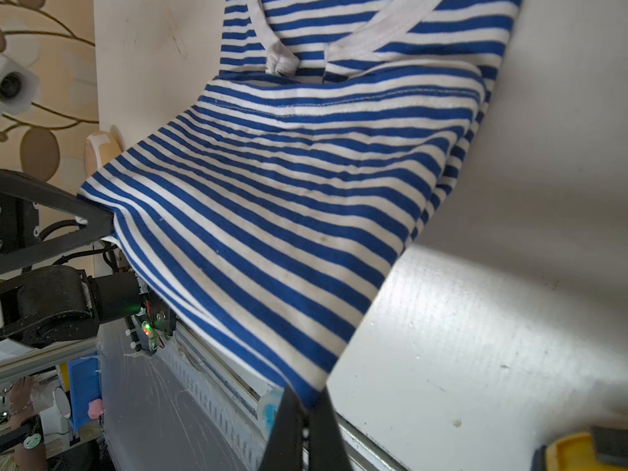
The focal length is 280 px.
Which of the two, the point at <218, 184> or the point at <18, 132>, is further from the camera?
The point at <18, 132> is the farther one.
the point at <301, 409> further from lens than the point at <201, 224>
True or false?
False
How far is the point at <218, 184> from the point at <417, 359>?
Close to 15.5 centimetres.
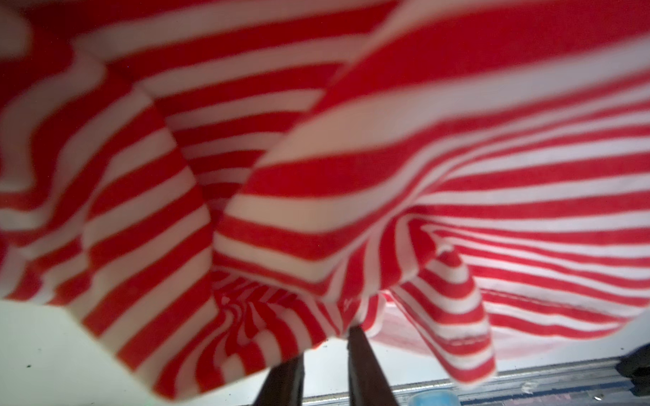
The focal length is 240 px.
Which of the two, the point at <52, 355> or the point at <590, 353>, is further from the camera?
The point at <590, 353> is the farther one.
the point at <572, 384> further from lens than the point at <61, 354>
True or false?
True
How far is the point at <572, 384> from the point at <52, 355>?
Close to 44.2 centimetres.
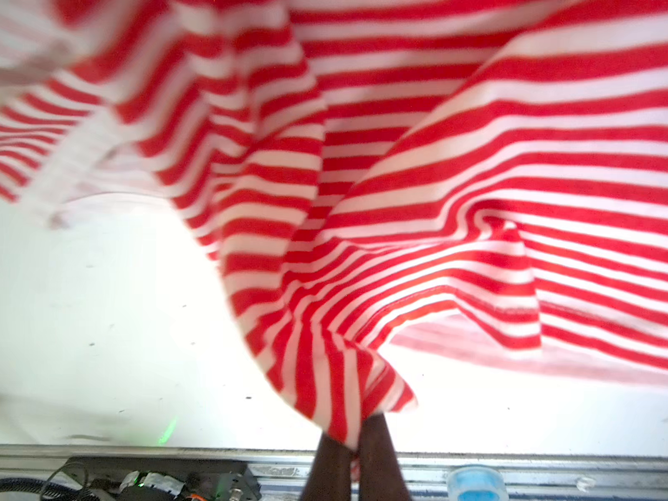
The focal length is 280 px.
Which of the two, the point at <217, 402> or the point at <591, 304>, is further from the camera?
The point at <217, 402> is the farther one.
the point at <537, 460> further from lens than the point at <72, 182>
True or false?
True
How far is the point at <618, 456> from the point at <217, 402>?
Close to 32.6 centimetres.
